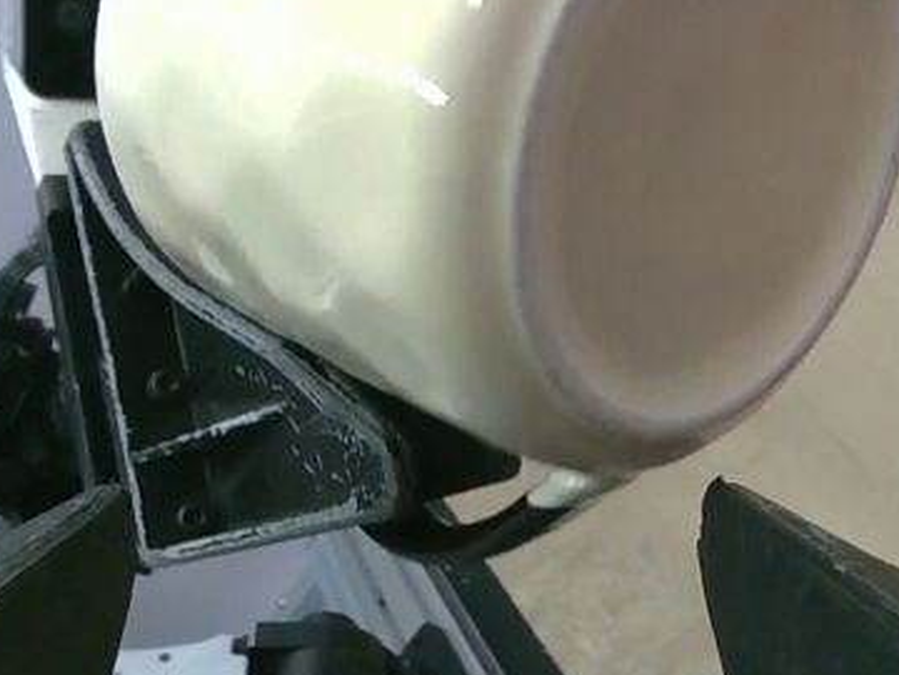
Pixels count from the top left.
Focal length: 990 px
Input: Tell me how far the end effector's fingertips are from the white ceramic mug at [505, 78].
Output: About 3.1 inches from the white ceramic mug at [505, 78].
